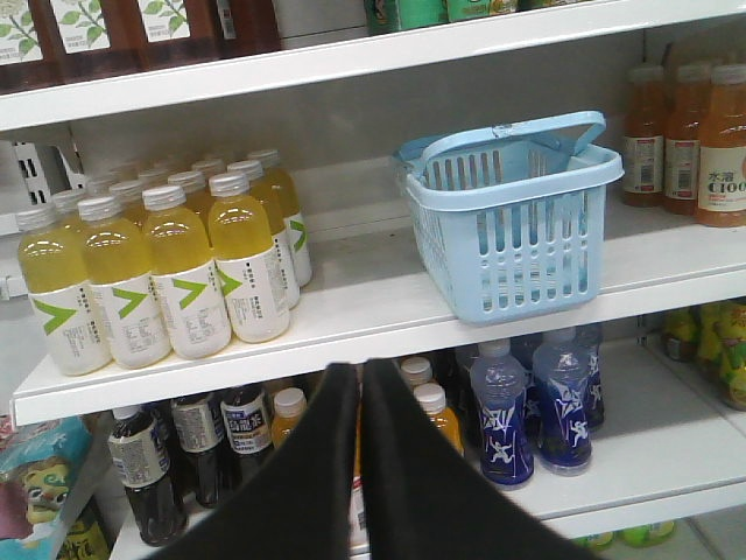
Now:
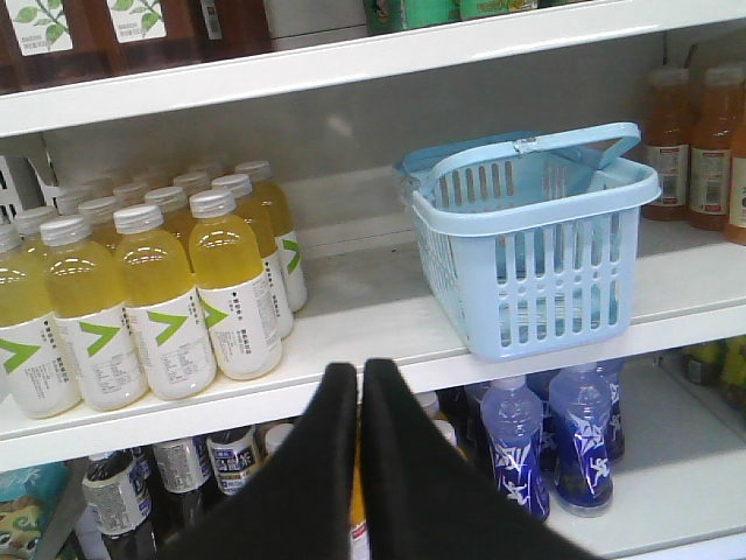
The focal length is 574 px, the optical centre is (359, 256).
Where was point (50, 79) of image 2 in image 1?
[89, 74]
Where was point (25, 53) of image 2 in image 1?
[68, 50]
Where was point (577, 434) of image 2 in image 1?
[558, 399]
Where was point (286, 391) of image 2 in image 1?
[293, 352]
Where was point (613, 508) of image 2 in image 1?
[593, 468]
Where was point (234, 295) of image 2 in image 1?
[248, 265]
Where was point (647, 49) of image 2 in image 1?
[628, 47]
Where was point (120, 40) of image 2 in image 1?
[150, 39]
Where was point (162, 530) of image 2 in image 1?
[180, 485]
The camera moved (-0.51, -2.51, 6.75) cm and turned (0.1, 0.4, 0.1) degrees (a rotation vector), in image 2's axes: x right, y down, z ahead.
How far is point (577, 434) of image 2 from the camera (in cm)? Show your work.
Match in image 1: (558, 399)
Lens distortion: small
With the camera's turn undone = (558, 399) rotated by (-0.1, -0.4, -0.1) degrees = (554, 399)
Shift in y = 399 - 434 = -35 px
Pixels from centre = 399 - 256 = 143 px
Depth = (focal length * move down - pixels from centre * move ahead) / shift = (574 * (-2.51) - 143 * 6.75) / (-35) = (-1440.74 - 965.25) / (-35) = -2405.99 / (-35) = 68.7 cm
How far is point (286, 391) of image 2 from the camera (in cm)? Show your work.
Match in image 1: (293, 352)
Lens distortion: small
With the camera's turn undone = (293, 352) rotated by (-0.1, -0.4, -0.1) degrees = (289, 353)
Shift in y = 353 - 391 = -38 px
Pixels from centre = 353 - 256 = 97 px
Depth = (focal length * move down - pixels from centre * move ahead) / shift = (574 * (-2.51) - 97 * 6.75) / (-38) = (-1440.74 - 654.75) / (-38) = -2095.49 / (-38) = 55.1 cm
